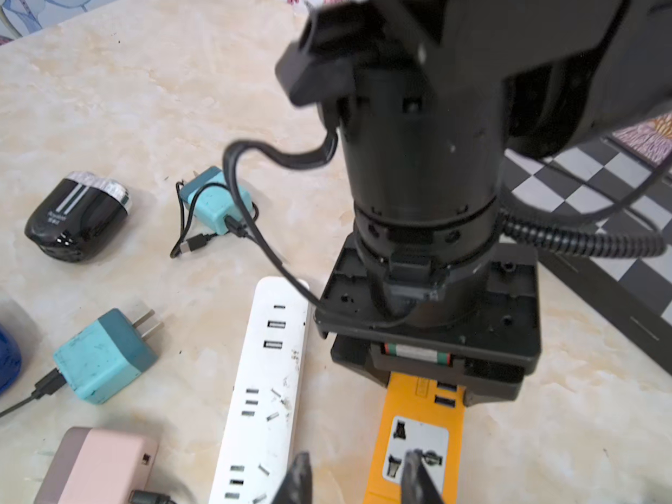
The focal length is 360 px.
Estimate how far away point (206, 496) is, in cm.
22.3
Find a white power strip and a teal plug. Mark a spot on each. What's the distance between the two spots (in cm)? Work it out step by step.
White power strip: pixel (262, 411), depth ~ 22.7 cm
Teal plug: pixel (107, 355), depth ~ 23.4 cm
Difference in the image plane ~ 10.7 cm
Depth difference = 23.4 - 22.7 = 0.7 cm
Total distance = sqrt(difference in the image plane**2 + depth difference**2) = sqrt(10.7**2 + 0.7**2) = 10.7 cm
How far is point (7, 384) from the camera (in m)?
0.237
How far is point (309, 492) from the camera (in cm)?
7.3
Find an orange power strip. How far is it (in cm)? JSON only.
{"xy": [421, 422], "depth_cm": 21.9}
